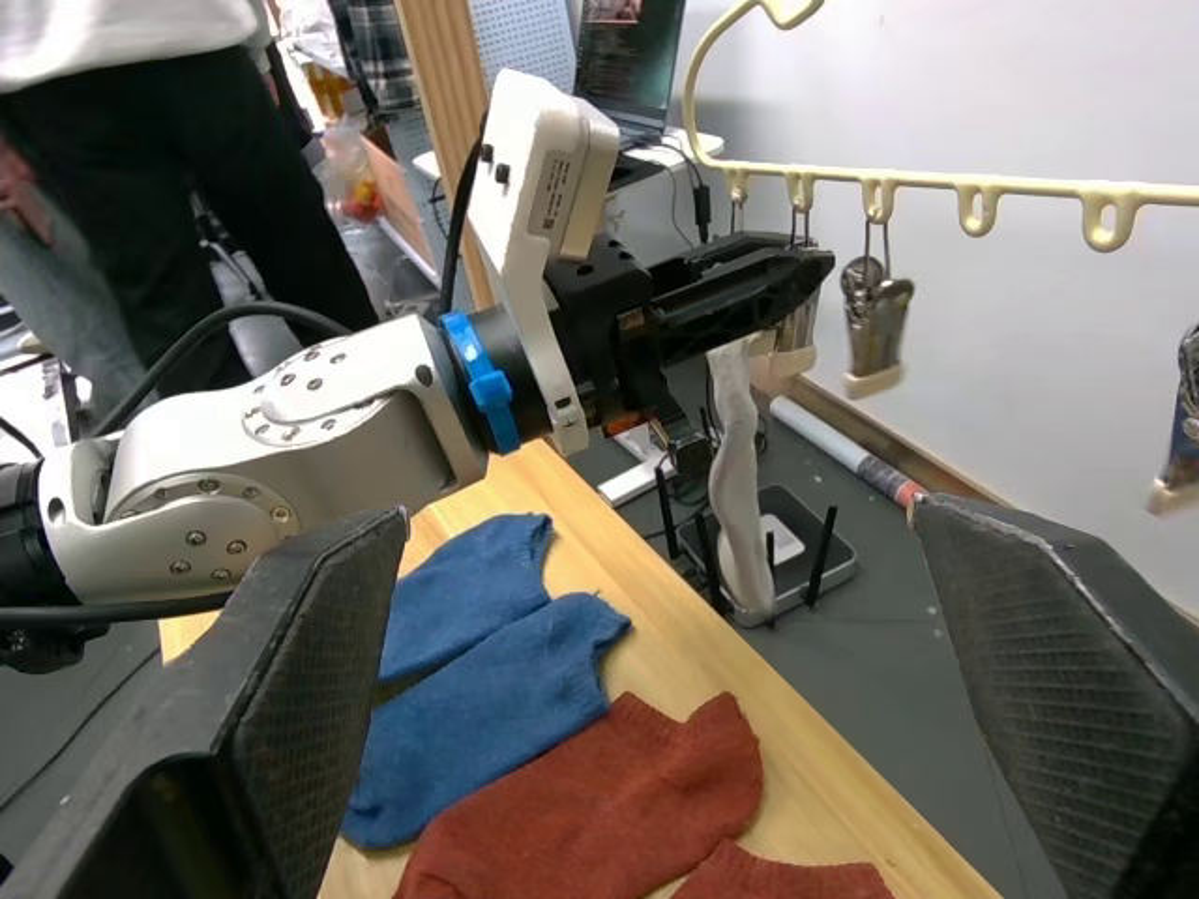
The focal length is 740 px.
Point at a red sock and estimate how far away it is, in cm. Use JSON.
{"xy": [731, 871], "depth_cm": 30.9}
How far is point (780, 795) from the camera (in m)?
0.333
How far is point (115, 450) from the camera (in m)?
0.241
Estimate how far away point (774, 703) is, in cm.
37.1
